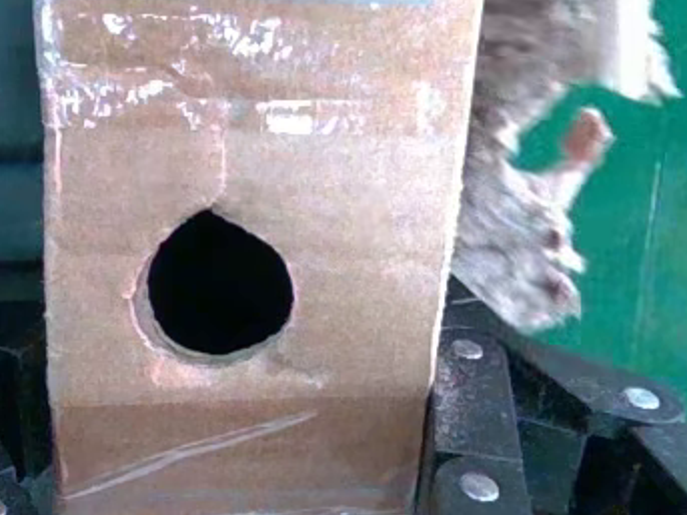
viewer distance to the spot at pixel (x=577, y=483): 12.0 cm
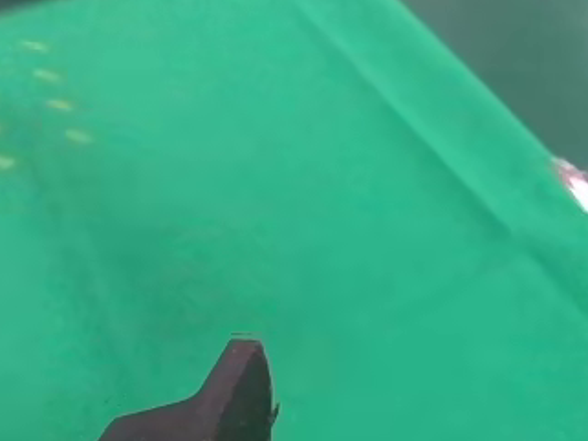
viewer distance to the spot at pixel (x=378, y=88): 83.8 cm
